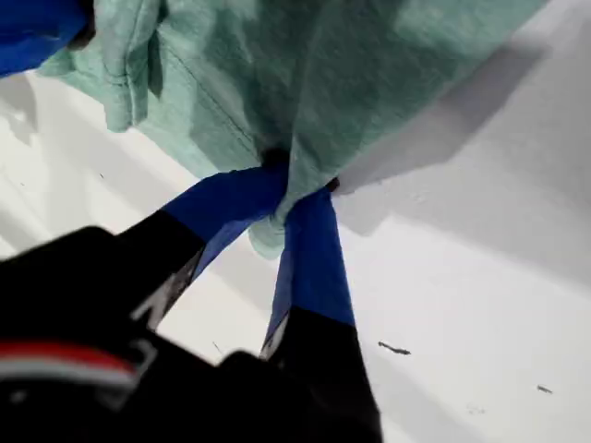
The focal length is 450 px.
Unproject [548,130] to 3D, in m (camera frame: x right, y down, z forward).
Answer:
(0.063, -0.022, 0.112)

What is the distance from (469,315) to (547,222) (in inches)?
2.04

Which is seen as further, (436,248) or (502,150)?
(436,248)

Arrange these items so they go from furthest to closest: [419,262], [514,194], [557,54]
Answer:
[419,262] → [514,194] → [557,54]

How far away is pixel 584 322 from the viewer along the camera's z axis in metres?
0.141

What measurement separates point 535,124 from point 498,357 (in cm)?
9.6

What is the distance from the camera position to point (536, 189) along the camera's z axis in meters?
0.123

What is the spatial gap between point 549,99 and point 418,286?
8.4 cm

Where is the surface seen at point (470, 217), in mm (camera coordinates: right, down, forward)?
(55, -1, 140)

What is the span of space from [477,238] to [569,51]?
0.062 m

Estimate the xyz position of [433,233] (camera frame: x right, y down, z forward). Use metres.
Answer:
(0.047, 0.004, 0.152)

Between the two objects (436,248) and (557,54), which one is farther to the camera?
(436,248)

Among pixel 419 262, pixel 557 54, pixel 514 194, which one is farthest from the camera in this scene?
pixel 419 262

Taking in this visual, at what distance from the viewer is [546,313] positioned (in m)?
0.147

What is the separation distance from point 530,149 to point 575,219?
24mm

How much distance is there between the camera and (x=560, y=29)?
98 millimetres

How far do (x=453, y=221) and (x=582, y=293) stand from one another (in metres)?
0.041

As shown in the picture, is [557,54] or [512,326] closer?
[557,54]

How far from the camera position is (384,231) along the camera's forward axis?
0.163 m

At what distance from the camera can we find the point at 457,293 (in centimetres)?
16.3

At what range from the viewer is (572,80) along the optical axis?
4.05 inches

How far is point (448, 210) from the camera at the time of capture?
0.469 ft

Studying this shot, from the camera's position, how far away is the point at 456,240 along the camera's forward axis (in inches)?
5.85
